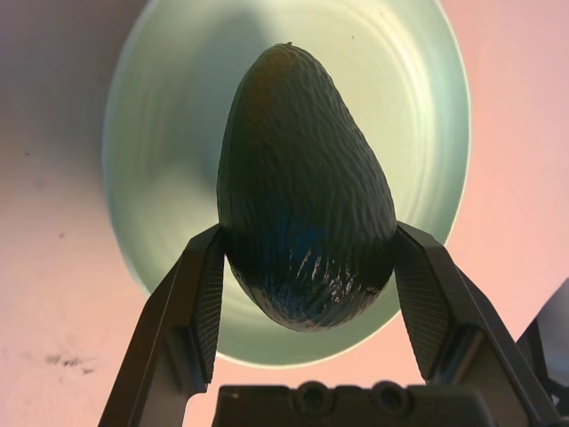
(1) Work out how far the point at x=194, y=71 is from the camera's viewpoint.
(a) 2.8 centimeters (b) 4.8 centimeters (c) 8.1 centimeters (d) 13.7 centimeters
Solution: (d) 13.7 centimeters
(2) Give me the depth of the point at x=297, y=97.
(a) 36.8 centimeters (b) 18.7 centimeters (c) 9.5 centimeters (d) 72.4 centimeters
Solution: (c) 9.5 centimeters
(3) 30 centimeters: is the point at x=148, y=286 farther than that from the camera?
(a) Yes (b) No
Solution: (b) No
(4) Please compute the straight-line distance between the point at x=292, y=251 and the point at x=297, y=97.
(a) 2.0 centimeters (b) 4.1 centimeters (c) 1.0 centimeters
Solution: (b) 4.1 centimeters
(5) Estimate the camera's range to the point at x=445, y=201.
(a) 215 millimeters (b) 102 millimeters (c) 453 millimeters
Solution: (a) 215 millimeters
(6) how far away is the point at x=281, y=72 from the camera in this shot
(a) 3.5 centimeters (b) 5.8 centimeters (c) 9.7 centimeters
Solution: (c) 9.7 centimeters
